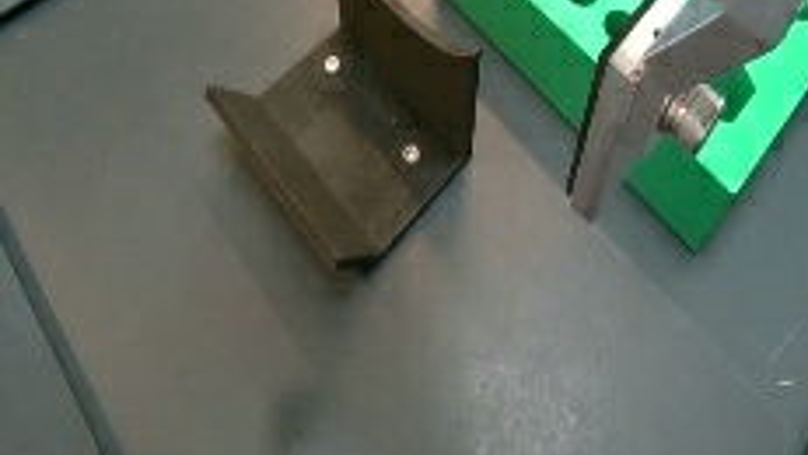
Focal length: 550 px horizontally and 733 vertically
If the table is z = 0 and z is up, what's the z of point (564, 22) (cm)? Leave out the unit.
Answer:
4.9
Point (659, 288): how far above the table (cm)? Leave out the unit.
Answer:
0.0
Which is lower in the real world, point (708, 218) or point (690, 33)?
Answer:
point (708, 218)
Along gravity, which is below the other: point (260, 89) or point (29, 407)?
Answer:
point (260, 89)
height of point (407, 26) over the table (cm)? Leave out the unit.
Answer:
5.6
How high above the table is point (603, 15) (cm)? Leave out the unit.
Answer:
5.0
